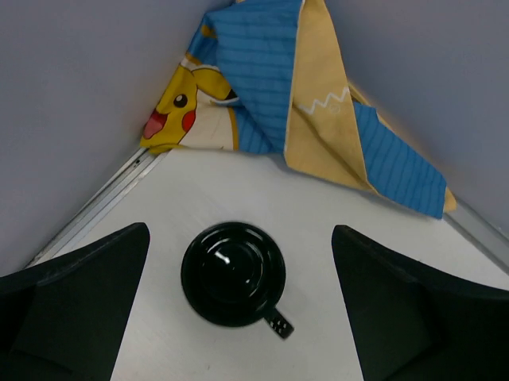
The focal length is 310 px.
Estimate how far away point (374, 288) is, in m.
0.099
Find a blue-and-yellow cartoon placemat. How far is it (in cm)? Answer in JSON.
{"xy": [262, 71], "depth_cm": 29.2}
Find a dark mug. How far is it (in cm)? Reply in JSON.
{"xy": [232, 272], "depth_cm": 26.8}
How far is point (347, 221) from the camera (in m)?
0.374
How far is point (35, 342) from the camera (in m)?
0.073
